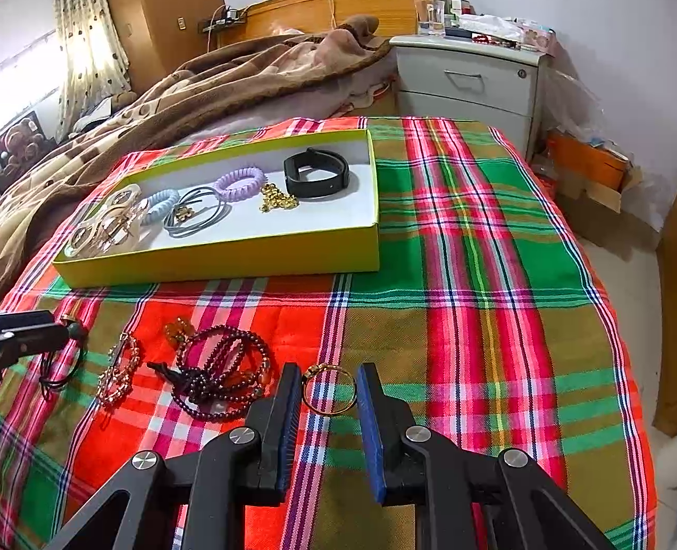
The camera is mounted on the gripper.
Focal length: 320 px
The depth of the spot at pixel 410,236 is 0.207 m.
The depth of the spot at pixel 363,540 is 0.092 m.
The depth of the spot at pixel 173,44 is 1.396 m.
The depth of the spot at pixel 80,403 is 0.141 m.
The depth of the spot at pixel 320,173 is 0.282 m.
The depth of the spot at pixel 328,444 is 0.124 m.
